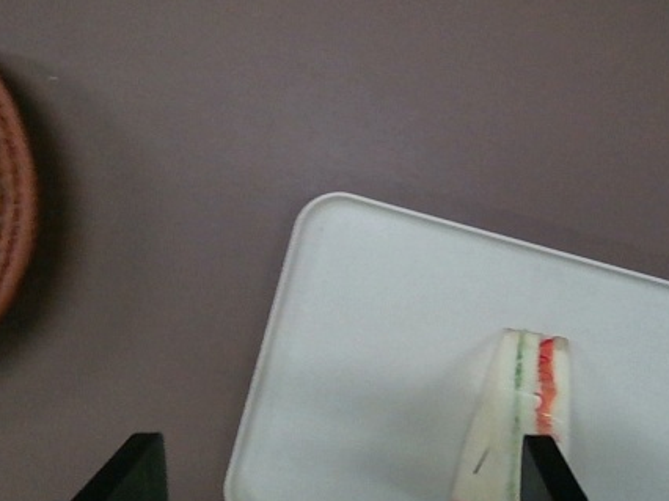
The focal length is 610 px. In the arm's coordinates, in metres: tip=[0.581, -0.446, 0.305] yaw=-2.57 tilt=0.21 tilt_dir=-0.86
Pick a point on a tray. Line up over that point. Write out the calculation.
Tray: at (358, 333)
Where the gripper would land: (388, 332)
Error right in the image: about -0.022 m
Error up in the image: about 0.000 m
Image right, in the arm's axes = (cos(yaw), sin(yaw)) = (cos(-2.57), sin(-2.57)) = (-0.841, -0.541)
Image up, in the arm's axes = (-sin(yaw), cos(yaw)) = (0.541, -0.841)
Move = error right * image right + error up * image up = -0.022 * (-0.841, -0.541) + 0.000 * (0.541, -0.841) = (0.019, 0.012) m
Target = tip + move = (0.581, -0.446) + (0.019, 0.012) = (0.600, -0.434) m
Length of the move = sqrt(0.019^2 + 0.012^2) = 0.022 m
Lined up before moving (within 0.02 m)? 0.022 >= 0.02, so no
